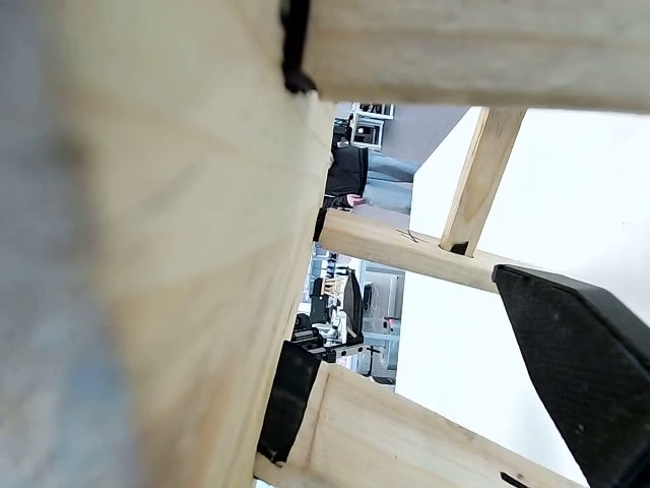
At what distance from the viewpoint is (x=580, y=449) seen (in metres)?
0.06

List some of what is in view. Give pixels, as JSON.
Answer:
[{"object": "crossbar", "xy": [406, 244]}]

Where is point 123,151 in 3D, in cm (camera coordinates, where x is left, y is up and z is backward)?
(2.3, 1.1, -3.3)

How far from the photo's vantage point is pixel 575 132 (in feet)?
0.84

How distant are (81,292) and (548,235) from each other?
32.7cm

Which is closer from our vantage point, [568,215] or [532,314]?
[532,314]

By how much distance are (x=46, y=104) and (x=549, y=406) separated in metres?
0.10

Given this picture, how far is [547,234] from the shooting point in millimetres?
278

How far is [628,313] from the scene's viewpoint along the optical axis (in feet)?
0.20

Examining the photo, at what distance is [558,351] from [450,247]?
0.07m

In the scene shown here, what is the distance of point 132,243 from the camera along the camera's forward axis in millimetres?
37

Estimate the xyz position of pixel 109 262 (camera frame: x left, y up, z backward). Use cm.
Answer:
(2.6, 0.0, -3.5)

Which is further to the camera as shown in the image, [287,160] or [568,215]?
[568,215]

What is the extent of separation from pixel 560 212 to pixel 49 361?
0.33m

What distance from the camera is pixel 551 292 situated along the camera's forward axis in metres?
0.07

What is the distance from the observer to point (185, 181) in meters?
0.04

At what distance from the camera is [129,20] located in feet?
0.10

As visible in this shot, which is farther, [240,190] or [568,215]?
[568,215]
